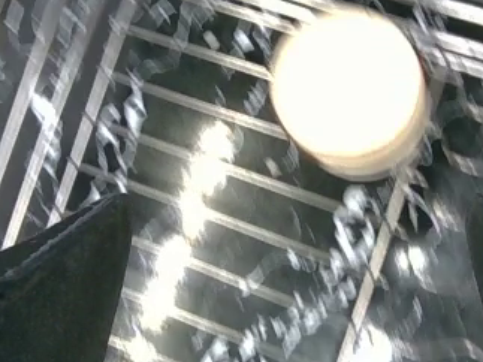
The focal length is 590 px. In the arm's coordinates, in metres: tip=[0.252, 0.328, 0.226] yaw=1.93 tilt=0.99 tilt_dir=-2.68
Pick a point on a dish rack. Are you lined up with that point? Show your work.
Dish rack: at (144, 3)
Going straight down, the gripper lands at: (356, 202)
Offset right in the image ≈ -0.136 m
Offset up in the image ≈ 0.131 m
Image right, in the arm's axes = (cos(yaw), sin(yaw)) = (cos(1.93), sin(1.93)) = (-0.352, 0.936)
Image up, in the arm's axes = (-sin(yaw), cos(yaw)) = (-0.936, -0.352)
Move = offset right × image right + offset up × image up = -0.136 × (-0.352, 0.936) + 0.131 × (-0.936, -0.352) = (-0.075, -0.173) m
Target = tip + move = (0.252, 0.328) + (-0.075, -0.173) = (0.177, 0.155) m
Distance to move = √((-0.075)² + (-0.173)²) = 0.189 m
Lined up (within 0.02 m)? 0.189 ≥ 0.02, so no
